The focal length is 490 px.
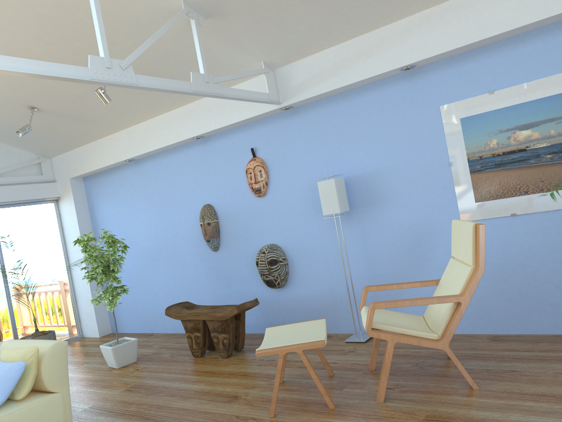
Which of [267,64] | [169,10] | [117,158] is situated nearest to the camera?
[169,10]

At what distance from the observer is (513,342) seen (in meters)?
3.58

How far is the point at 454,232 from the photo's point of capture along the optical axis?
340 cm

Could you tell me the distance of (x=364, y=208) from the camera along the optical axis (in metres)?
4.36

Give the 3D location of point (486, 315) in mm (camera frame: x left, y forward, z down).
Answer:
(-1628, 3855, 828)

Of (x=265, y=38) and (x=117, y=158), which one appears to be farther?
(x=117, y=158)

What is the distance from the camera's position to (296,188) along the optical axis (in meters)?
4.76

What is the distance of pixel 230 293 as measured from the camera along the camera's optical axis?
5418 mm

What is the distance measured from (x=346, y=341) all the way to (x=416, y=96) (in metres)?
2.18

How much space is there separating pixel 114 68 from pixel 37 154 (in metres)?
4.30

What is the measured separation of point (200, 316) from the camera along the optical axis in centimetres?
464

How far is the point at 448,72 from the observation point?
12.5 ft

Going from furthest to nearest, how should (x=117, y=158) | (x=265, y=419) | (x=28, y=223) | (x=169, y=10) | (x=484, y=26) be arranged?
1. (x=28, y=223)
2. (x=117, y=158)
3. (x=169, y=10)
4. (x=484, y=26)
5. (x=265, y=419)

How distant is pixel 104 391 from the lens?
13.8 feet

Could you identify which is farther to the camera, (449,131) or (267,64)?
(267,64)

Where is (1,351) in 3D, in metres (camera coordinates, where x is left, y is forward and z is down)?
(2.05, 3.58, 1.04)

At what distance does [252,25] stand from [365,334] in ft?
9.30

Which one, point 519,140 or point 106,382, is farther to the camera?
point 106,382

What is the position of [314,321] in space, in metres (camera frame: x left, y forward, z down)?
(-0.24, 3.56, 0.81)

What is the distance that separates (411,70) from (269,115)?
146cm

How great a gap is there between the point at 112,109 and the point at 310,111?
2297 mm

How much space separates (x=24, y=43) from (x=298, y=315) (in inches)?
140

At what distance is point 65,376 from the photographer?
3.41 metres
